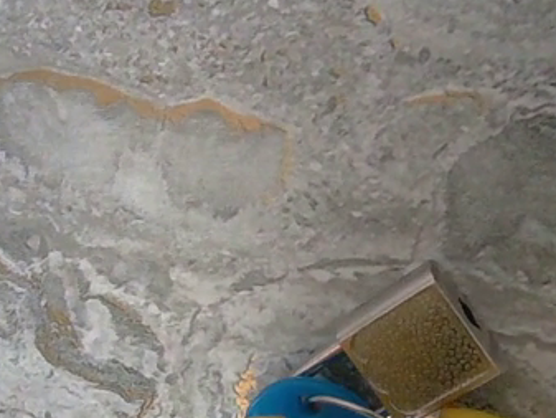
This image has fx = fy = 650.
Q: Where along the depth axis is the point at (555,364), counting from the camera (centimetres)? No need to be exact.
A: 9
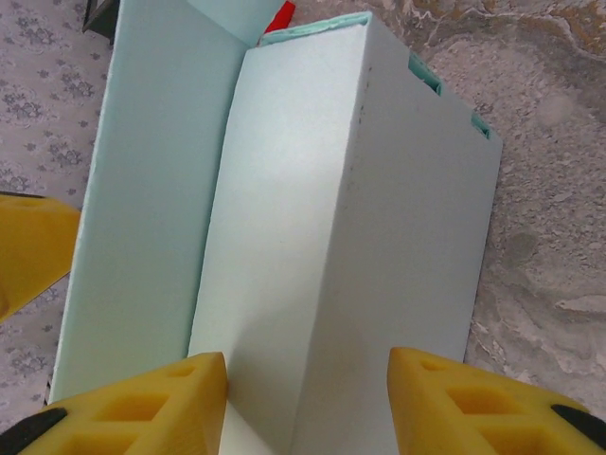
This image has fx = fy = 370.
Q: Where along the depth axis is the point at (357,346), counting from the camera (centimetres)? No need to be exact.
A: 9
